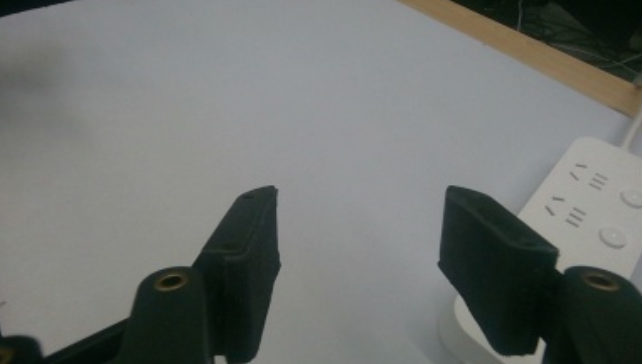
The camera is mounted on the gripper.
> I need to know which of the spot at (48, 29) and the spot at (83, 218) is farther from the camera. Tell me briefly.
The spot at (48, 29), by depth.
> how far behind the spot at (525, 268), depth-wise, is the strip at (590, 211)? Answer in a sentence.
That's about 6.5 inches.
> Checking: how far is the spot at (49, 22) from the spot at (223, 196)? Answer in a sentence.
It's about 14.6 inches.
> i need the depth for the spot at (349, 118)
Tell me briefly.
13.4 inches.
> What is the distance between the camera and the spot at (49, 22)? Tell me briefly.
Roughly 17.7 inches.
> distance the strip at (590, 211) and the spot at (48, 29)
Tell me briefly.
About 22.8 inches, straight-line.
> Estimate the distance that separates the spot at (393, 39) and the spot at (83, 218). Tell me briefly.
About 14.3 inches, straight-line.
